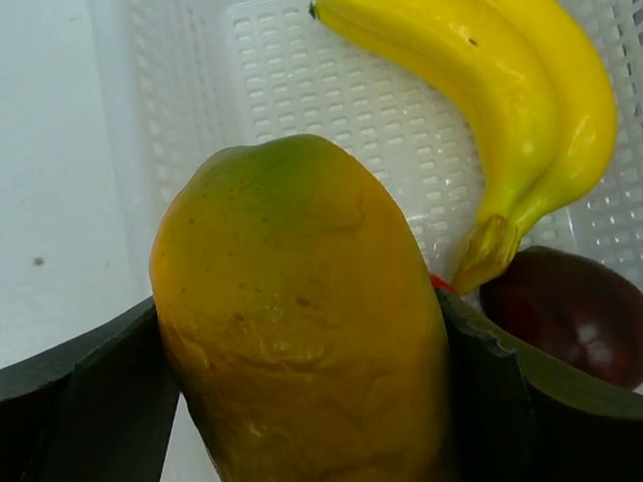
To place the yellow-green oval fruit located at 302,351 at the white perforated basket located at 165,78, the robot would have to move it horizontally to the left in the image.
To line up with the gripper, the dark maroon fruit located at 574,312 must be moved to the left in this image.
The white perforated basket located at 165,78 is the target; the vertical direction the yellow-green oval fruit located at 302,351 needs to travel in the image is up.
